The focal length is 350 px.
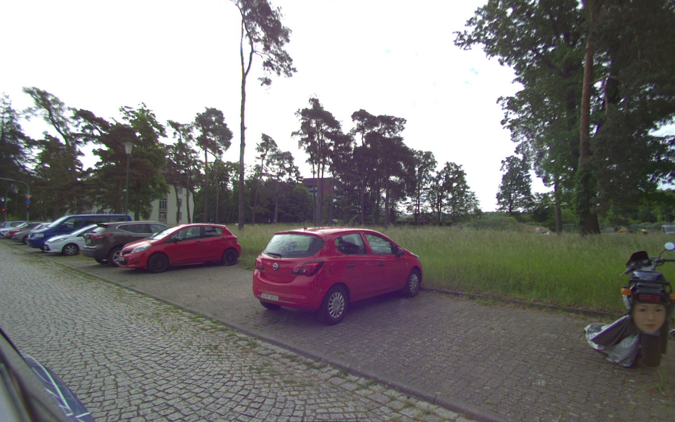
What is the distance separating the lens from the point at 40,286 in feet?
27.1

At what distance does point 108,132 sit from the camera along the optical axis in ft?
136

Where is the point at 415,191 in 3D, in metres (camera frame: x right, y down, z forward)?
(13.26, -2.77, 55.64)

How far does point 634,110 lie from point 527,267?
46.4ft

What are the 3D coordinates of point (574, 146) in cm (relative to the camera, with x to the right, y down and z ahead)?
(1788, -458, 2588)

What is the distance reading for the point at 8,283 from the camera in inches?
330

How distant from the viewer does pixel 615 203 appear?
59.2ft

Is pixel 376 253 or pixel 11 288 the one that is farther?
pixel 11 288

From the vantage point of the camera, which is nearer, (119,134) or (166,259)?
(166,259)

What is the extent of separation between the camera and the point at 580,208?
2167 cm

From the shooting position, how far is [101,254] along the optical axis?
39.4ft

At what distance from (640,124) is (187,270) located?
2147 centimetres

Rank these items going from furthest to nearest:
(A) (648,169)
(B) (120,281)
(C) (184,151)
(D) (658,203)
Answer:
(C) (184,151), (D) (658,203), (A) (648,169), (B) (120,281)

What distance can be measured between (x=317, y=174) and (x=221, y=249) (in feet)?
135

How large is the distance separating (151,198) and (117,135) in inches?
515

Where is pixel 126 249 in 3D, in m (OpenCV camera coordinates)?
(-6.34, 1.18, 10.78)

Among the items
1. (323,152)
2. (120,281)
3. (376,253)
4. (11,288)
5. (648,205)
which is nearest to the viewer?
(376,253)

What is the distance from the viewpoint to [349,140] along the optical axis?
2163 inches

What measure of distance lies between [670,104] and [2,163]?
3480 inches

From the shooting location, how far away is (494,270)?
7.71 meters

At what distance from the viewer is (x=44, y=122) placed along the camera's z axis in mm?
47998

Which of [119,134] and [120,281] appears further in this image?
[119,134]

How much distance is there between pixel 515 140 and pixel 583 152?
25.6 metres
